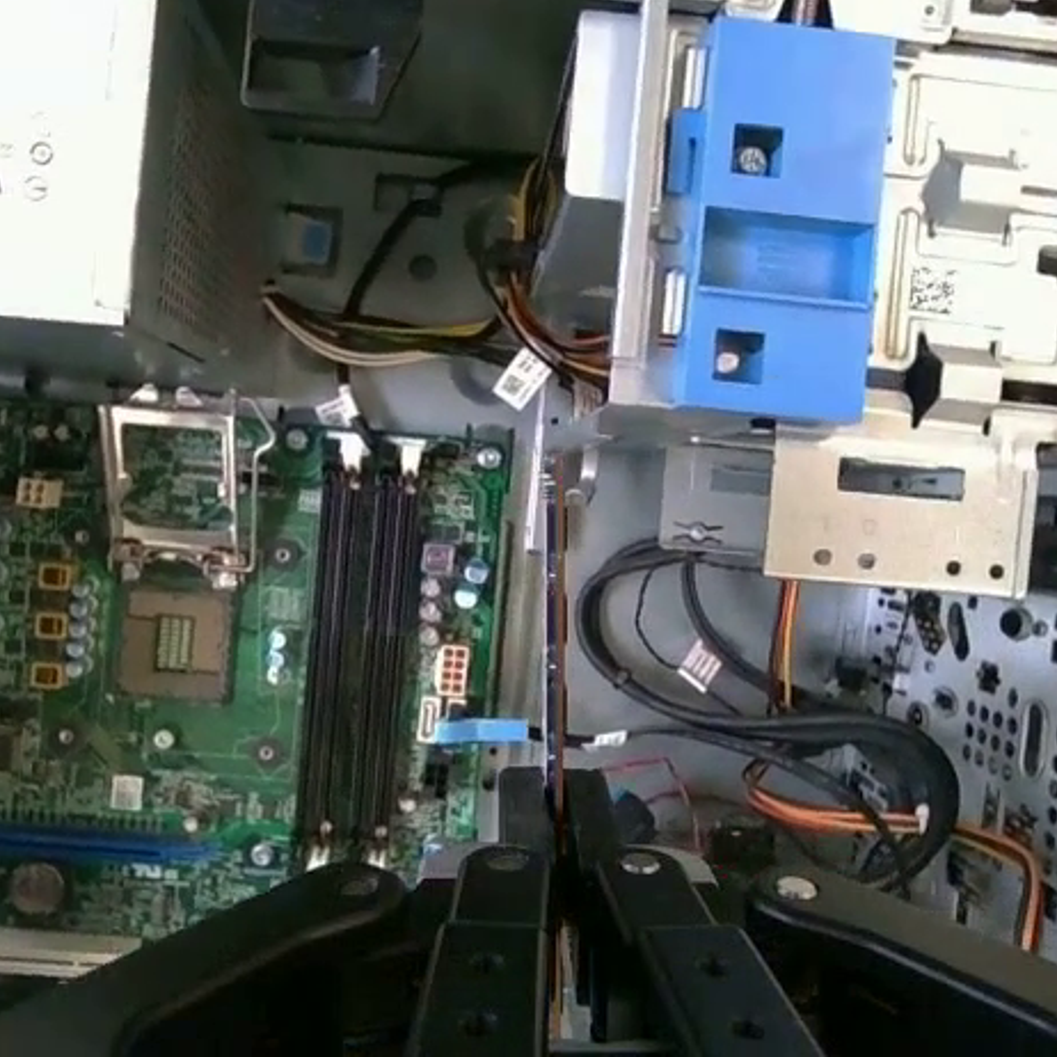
Answer farther or closer: relative to the camera, which way must the open processor socket seen at [175, 632] move to reach the drive cage seen at [952, 545]?
closer
From the camera's view, compared with the open processor socket seen at [175, 632], is the drive cage seen at [952, 545] right or left?
right
Is the open processor socket seen at [175, 632] too wide relative to a 6.4 cm gripper opening?
no
